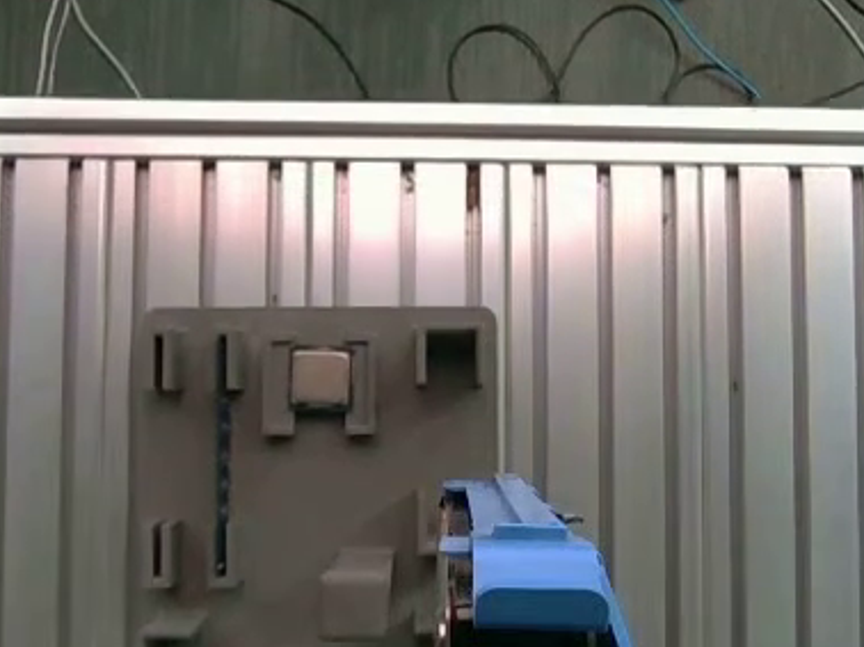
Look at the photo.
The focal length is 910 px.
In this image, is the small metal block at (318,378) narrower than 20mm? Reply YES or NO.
NO
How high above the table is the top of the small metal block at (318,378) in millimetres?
22
